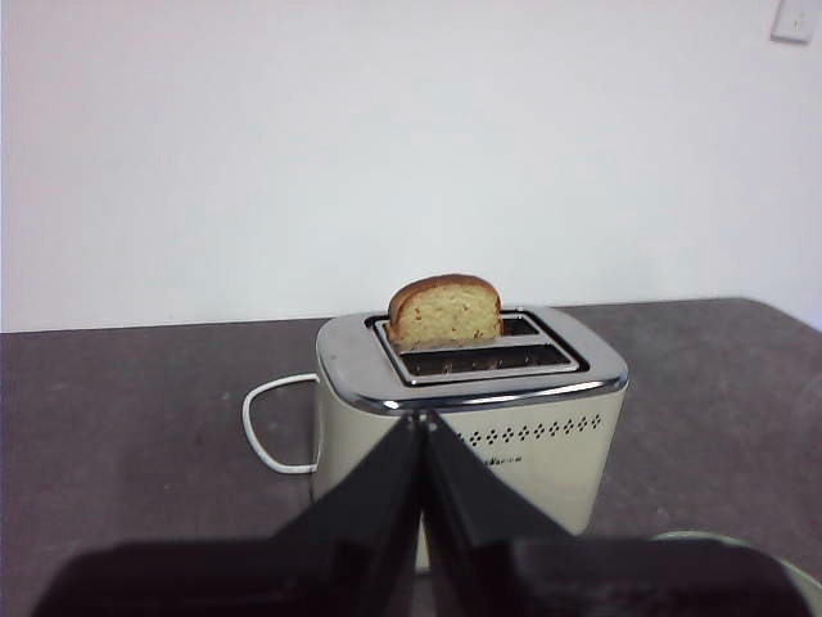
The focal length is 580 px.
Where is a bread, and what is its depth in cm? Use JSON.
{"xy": [450, 309], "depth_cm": 49.6}
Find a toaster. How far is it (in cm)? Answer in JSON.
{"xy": [532, 395], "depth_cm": 42.9}
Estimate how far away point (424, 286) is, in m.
0.487
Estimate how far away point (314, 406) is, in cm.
69.7
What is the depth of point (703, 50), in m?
0.917
